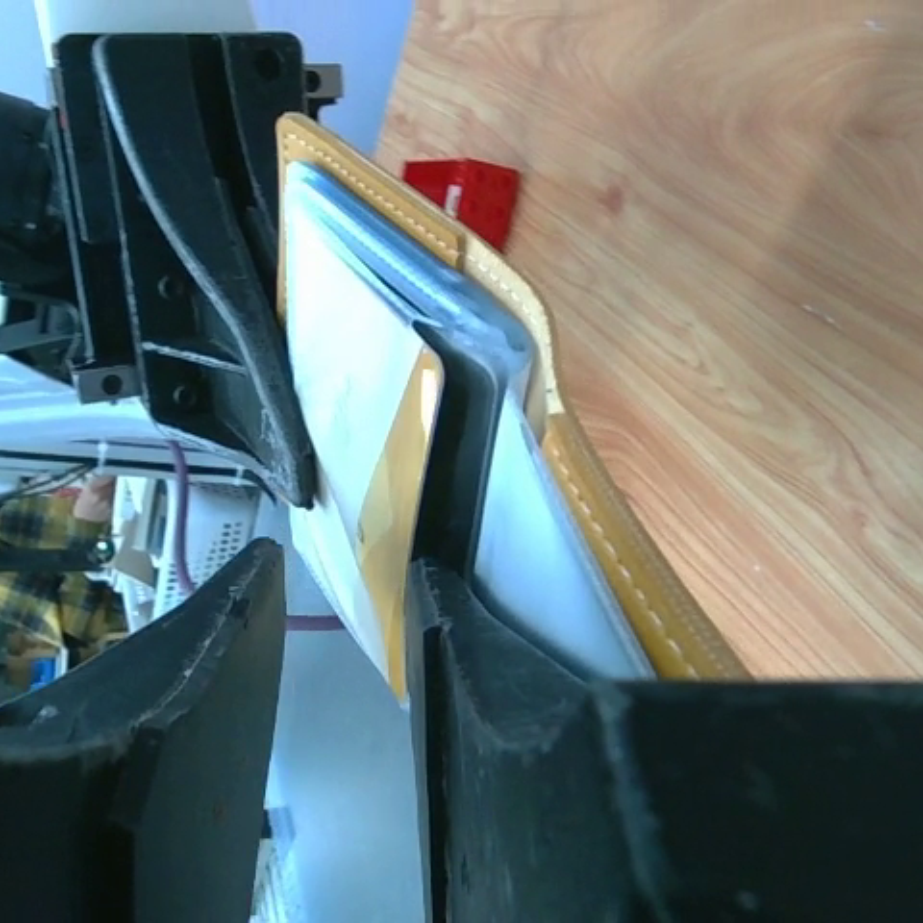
the holder at (606, 550) left or right of hand: Right
